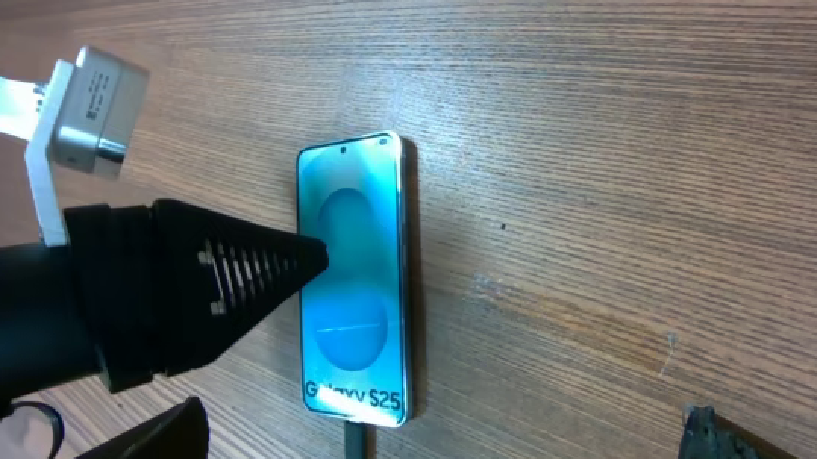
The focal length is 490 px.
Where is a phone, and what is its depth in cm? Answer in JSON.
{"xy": [350, 206], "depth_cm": 25.0}
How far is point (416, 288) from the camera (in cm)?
24.2
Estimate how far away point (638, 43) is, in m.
0.196
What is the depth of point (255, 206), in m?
0.294
